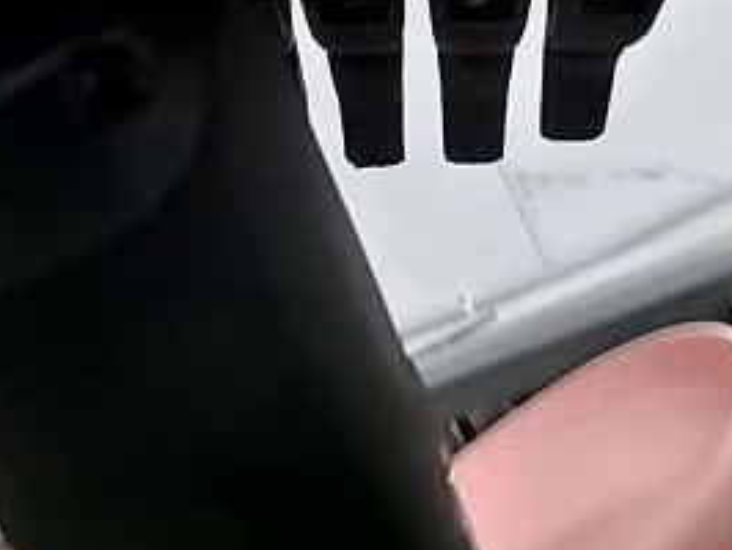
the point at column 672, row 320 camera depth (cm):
27.8
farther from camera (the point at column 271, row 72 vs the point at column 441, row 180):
point at column 441, row 180
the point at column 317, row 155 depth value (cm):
6.7
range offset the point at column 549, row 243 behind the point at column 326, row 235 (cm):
37.8
